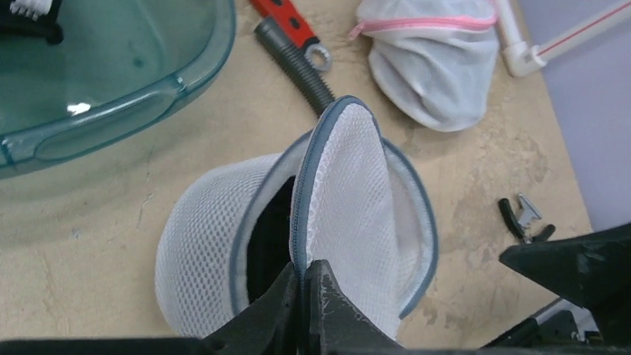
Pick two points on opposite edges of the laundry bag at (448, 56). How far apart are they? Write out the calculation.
True span ≈ 14.0 cm
Edges: (368, 56), (496, 56)
Apparent span = 496 − 368 = 128 px
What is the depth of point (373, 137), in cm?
20.3
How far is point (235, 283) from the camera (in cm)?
17.7
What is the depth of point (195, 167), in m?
0.326
